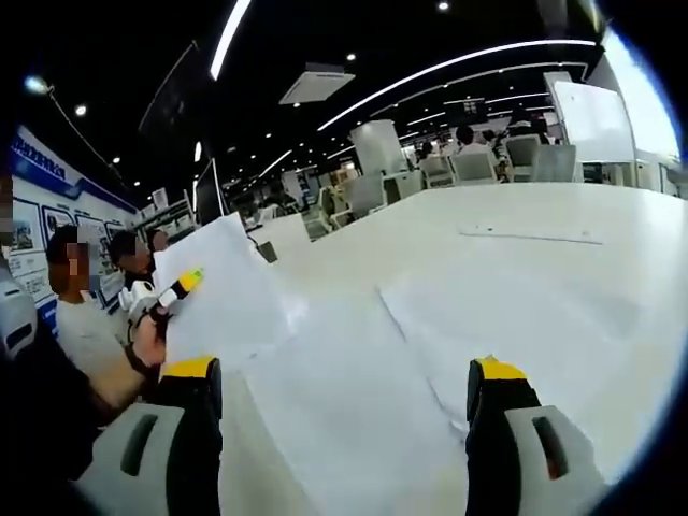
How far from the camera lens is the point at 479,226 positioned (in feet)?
1.31

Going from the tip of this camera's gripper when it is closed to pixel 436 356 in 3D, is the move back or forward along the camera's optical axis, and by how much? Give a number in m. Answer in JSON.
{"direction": "forward", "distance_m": 0.042}

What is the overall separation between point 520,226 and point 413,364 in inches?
14.01

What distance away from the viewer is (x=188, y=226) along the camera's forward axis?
12.358ft

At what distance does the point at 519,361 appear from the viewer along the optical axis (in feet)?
0.41

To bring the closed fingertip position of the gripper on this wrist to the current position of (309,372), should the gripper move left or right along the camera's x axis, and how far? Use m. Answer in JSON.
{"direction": "left", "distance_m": 0.046}

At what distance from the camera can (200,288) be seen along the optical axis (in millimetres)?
318

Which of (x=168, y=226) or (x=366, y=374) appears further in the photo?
(x=168, y=226)

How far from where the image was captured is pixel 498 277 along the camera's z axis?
0.23 meters

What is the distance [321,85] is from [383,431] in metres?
3.71

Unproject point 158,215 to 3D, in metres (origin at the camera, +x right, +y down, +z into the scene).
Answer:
(-3.790, -0.926, 3.398)

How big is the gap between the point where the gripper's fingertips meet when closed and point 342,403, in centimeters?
6.6

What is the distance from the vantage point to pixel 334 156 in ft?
17.25

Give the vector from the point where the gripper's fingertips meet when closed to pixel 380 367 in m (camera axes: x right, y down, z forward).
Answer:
(0.020, 0.038, 0.054)

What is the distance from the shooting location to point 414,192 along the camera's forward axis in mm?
3366

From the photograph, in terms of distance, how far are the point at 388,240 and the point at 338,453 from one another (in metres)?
0.44

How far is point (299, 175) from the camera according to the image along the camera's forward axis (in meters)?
5.07

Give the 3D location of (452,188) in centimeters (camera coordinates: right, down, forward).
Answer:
(47.1, -31.7, 87.8)

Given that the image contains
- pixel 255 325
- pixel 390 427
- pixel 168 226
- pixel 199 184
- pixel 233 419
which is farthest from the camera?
pixel 168 226

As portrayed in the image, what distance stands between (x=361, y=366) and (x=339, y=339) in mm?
53

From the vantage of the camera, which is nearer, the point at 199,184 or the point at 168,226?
the point at 199,184

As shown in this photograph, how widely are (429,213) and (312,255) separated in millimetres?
348

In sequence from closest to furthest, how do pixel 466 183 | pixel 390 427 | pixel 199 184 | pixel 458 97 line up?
pixel 390 427 < pixel 199 184 < pixel 466 183 < pixel 458 97

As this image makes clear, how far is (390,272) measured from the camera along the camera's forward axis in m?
0.35

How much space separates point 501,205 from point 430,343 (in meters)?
0.49

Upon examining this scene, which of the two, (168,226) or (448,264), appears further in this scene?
(168,226)

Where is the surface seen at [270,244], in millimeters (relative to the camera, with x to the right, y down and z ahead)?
(-671, -148, 1977)
